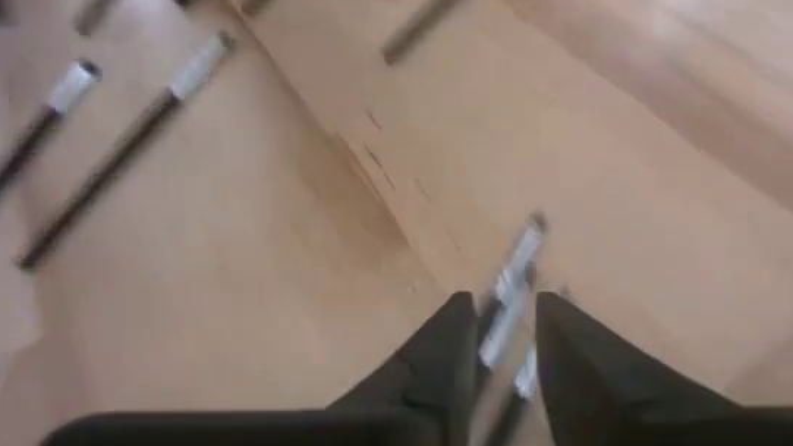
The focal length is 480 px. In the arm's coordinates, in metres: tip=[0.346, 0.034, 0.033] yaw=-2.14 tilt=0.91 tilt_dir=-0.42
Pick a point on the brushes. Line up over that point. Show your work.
Brushes: pixel (512, 305)
Going straight down, the gripper lands at: (524, 367)
Offset right in the picture: about -0.003 m
Offset up in the picture: about 0.021 m
Picture right, in the arm's axes = (cos(yaw), sin(yaw)) = (cos(-2.14), sin(-2.14)) = (-0.539, -0.842)
Picture up, in the arm's axes = (-sin(yaw), cos(yaw)) = (0.842, -0.539)
Move = offset right * picture right + offset up * picture up = -0.003 * (-0.539, -0.842) + 0.021 * (0.842, -0.539) = (0.019, -0.009) m
Target = tip + move = (0.346, 0.034) + (0.019, -0.009) = (0.365, 0.025) m
Distance to move = sqrt(0.019^2 + (-0.009)^2) = 0.021 m
Lined up before the move (within 0.02 m)? 0.021 >= 0.02, so no
